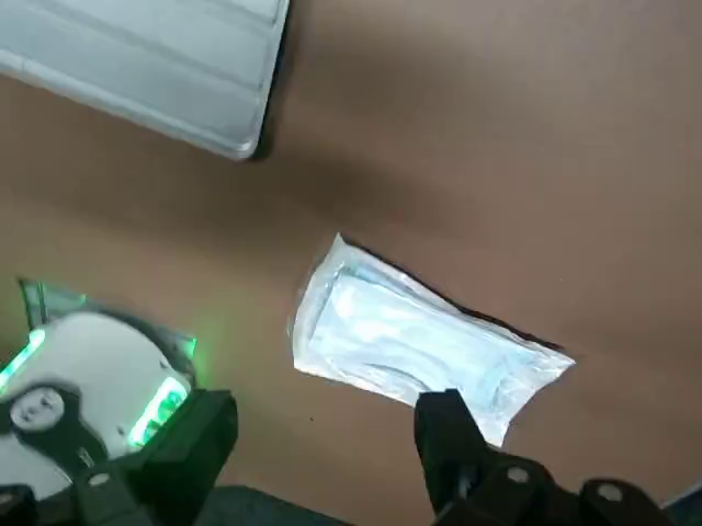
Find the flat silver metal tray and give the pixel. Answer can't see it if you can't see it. [154, 67]
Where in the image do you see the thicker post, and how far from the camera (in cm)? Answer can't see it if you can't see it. can't see it
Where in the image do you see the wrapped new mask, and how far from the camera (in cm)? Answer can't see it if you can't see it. [422, 342], 39.9 cm
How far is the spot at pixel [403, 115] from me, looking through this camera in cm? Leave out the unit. 30.1
